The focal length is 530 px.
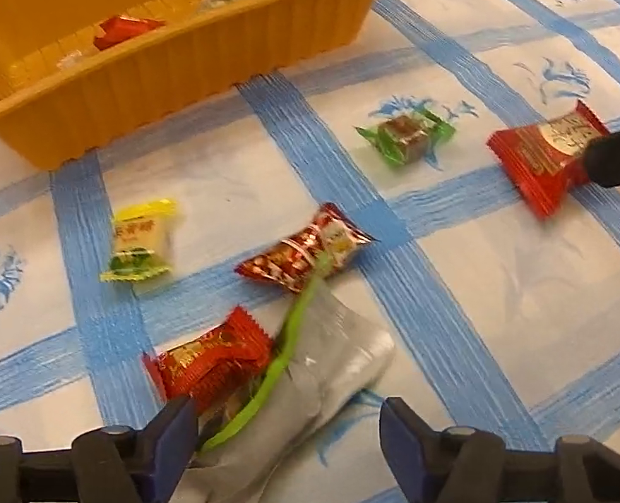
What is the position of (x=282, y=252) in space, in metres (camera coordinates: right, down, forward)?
(-0.011, 0.000, 0.209)

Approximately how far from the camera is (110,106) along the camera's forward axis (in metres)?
0.253

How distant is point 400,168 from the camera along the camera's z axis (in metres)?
0.254

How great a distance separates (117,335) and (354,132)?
15.6 cm

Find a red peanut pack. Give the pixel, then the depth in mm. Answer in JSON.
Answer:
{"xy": [304, 257], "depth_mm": 206}

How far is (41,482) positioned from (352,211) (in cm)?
18.3

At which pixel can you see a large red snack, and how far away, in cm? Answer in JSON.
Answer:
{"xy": [543, 157], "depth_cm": 22.7}

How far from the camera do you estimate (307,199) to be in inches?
9.61

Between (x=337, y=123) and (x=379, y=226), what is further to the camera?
(x=337, y=123)

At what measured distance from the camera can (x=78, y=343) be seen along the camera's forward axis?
7.99 inches

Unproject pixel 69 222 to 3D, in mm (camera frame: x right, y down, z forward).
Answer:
(-119, -15, 243)

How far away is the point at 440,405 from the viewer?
0.183 meters

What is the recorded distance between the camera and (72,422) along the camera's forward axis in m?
0.182

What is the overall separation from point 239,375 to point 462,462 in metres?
0.105

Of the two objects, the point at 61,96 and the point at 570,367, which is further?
the point at 61,96

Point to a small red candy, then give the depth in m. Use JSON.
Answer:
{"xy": [212, 362], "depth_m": 0.173}

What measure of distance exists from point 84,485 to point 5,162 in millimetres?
266

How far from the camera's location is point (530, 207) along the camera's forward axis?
23.8 cm

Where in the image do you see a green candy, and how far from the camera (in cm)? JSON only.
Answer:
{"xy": [404, 137], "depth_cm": 24.7}

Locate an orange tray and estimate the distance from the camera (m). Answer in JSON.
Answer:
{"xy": [191, 93], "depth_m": 0.283}

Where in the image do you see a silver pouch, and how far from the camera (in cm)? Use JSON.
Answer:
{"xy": [304, 390], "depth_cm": 17.5}

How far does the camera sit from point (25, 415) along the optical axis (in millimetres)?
184

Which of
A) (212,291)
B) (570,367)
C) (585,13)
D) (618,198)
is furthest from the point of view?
(585,13)
